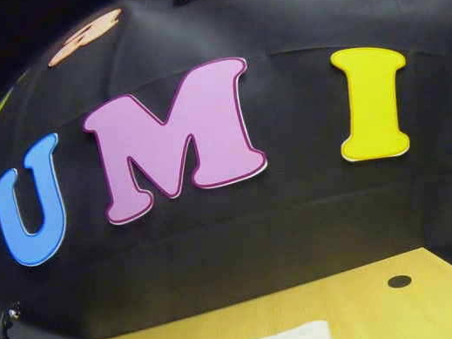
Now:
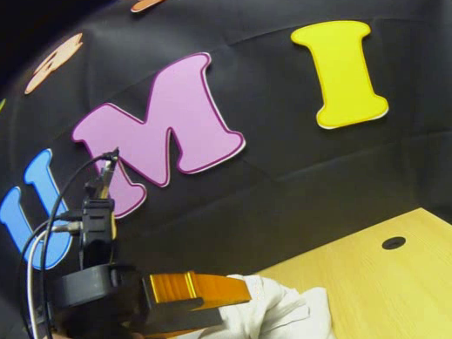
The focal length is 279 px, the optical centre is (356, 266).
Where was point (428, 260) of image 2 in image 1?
[434, 298]
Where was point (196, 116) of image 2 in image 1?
[221, 126]
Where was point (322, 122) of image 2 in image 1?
[346, 153]
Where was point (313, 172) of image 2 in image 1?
[328, 203]
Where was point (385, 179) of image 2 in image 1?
[394, 216]
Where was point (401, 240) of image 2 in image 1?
[407, 278]
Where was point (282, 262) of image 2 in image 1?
[285, 291]
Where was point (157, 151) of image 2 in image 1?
[172, 157]
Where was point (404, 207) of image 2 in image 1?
[407, 246]
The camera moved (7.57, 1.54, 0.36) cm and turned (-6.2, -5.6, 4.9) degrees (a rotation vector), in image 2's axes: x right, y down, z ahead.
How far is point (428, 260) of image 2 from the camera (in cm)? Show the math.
Same point in image 1: (434, 298)
Lens distortion: too large to triangulate
Estimated depth ≈ 52.3 cm
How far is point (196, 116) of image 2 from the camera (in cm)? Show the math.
Same point in image 1: (221, 126)
Lens distortion: too large to triangulate
Estimated depth ≈ 42.1 cm
